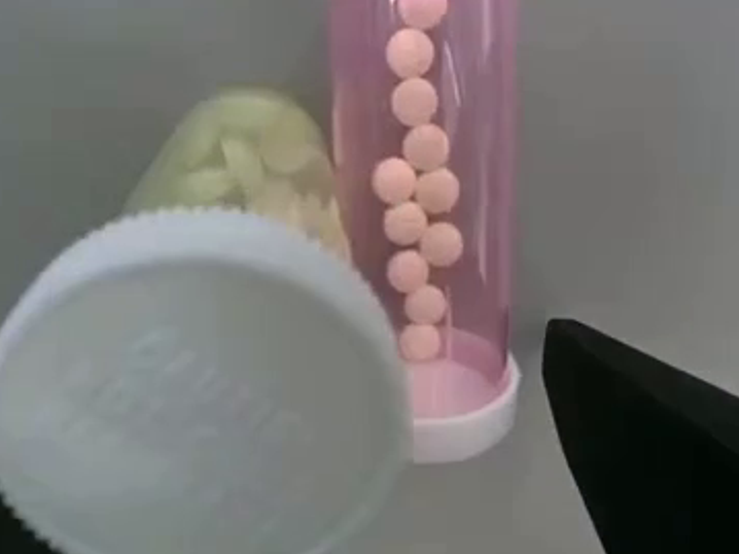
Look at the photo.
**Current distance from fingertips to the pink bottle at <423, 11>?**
That's about 5 centimetres.

